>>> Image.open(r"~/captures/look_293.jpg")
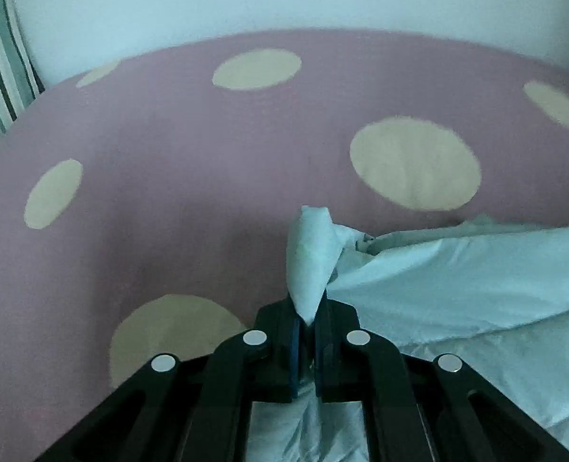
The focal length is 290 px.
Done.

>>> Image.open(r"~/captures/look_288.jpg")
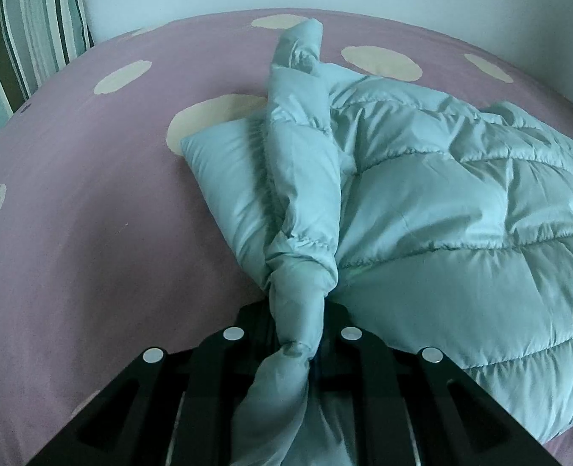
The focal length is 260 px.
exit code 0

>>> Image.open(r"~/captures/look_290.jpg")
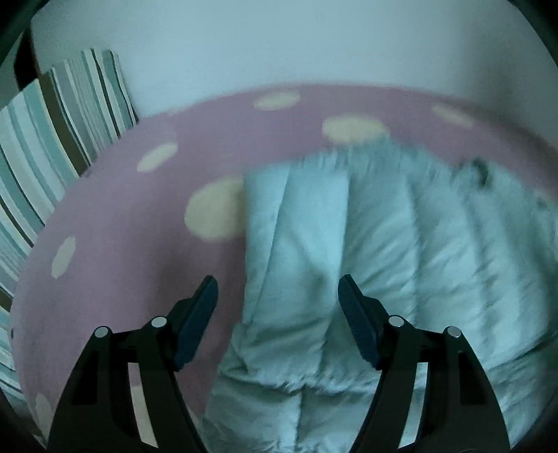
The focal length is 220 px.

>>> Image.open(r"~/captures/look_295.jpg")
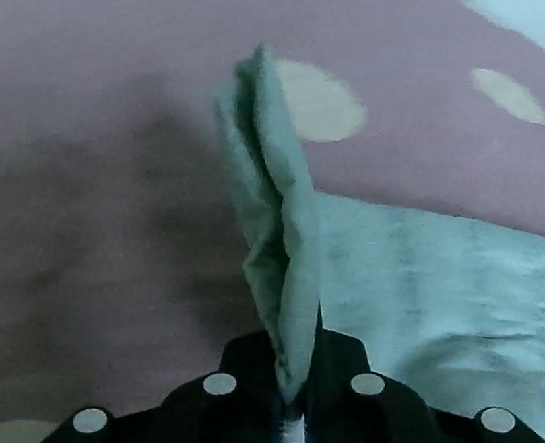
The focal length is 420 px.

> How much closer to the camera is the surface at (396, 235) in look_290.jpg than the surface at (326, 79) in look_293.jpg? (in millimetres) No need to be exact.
106 mm.
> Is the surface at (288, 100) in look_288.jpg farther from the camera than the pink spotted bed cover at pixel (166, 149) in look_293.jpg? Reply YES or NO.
NO.
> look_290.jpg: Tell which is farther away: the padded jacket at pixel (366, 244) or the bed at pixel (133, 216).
The bed.
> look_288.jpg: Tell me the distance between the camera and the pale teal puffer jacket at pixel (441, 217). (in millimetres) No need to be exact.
Around 107 mm.
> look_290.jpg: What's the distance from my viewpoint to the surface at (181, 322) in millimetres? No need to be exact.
Around 71 mm.
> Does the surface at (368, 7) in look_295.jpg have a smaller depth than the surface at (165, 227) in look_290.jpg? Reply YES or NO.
NO.
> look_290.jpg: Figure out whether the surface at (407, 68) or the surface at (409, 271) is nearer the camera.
The surface at (409, 271).
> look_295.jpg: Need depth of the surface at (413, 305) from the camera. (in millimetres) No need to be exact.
Around 195 mm.
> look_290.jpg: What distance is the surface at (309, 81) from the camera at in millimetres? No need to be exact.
Around 497 mm.
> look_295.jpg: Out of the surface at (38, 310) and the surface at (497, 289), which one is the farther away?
The surface at (497, 289).
